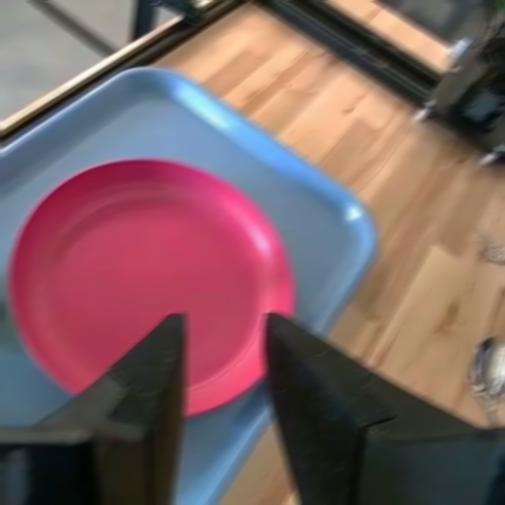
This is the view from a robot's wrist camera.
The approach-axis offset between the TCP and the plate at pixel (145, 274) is 0.30 m.
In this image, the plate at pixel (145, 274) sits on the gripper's left.
